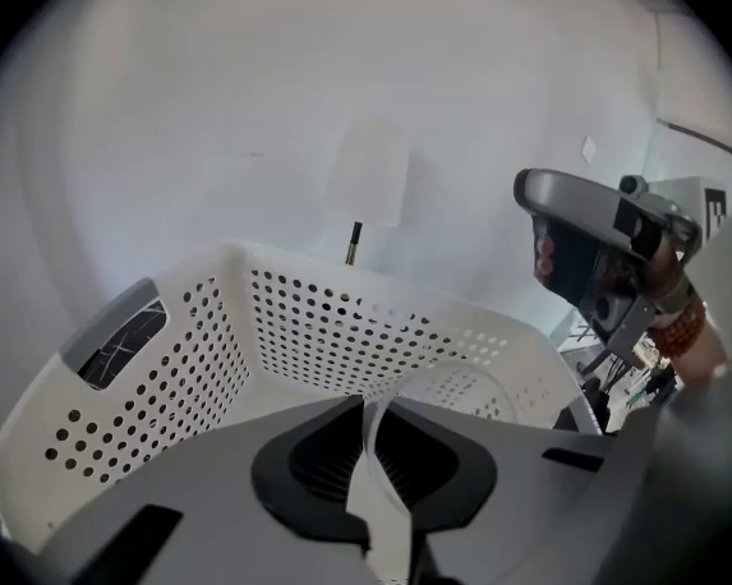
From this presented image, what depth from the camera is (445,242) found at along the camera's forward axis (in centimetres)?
55.9

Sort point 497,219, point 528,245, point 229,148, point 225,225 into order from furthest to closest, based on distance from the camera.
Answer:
point 528,245
point 497,219
point 225,225
point 229,148

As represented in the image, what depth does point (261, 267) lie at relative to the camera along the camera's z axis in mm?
175

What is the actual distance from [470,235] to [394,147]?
390 mm

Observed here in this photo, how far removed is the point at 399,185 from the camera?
34.1cm

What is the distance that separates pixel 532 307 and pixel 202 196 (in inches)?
55.49

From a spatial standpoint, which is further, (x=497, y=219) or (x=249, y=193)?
(x=497, y=219)

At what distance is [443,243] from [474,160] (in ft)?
0.828

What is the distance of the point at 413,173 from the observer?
0.429 metres

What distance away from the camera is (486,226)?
1.791 feet

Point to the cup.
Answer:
[442, 371]

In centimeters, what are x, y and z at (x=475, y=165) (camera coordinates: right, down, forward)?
(29.5, -34.6, 42.9)

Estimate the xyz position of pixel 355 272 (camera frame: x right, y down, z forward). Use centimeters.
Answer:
(-0.9, -1.8, 16.9)

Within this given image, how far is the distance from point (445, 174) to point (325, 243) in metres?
0.366

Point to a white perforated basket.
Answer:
[276,342]

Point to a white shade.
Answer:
(368,176)

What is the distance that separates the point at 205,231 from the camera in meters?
0.421

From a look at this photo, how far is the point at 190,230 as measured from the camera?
409mm

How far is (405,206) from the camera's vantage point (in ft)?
1.571
